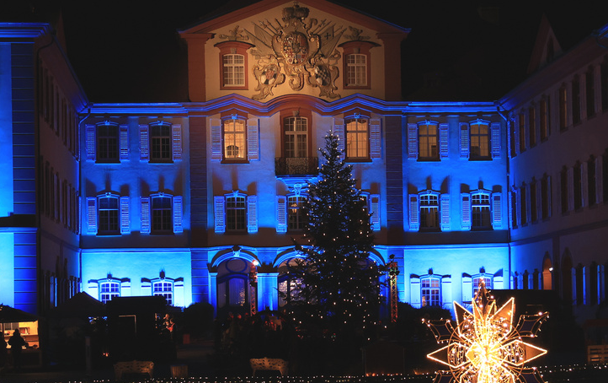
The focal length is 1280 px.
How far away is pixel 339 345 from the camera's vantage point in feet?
113

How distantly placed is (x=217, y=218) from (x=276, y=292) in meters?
4.38

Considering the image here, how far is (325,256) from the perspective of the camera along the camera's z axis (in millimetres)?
40785

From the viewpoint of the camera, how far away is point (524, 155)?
59.6 m

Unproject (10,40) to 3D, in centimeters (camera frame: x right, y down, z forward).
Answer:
(-971, -496, 4280)

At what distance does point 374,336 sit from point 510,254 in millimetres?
25393

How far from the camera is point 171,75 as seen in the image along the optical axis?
203 ft

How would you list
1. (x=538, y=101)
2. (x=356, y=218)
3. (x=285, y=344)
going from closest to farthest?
1. (x=285, y=344)
2. (x=356, y=218)
3. (x=538, y=101)

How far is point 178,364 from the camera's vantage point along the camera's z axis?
36.9m

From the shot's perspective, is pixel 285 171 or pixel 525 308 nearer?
pixel 525 308

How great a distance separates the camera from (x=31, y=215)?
42477mm

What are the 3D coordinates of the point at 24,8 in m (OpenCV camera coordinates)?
(-9.30, -6.07, 43.01)

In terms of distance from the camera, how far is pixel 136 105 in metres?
60.0

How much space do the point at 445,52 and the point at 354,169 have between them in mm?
11394

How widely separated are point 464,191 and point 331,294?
22997mm

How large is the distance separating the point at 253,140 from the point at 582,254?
56.3ft

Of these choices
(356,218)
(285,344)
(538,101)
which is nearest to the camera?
(285,344)

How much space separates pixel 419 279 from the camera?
6066cm

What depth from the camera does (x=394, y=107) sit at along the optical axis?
2373 inches

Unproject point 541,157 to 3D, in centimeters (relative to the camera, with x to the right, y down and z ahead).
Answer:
(1046, -149, 5616)

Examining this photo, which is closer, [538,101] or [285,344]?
[285,344]

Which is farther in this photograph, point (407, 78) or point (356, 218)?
point (407, 78)

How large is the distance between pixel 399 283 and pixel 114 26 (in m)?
21.2
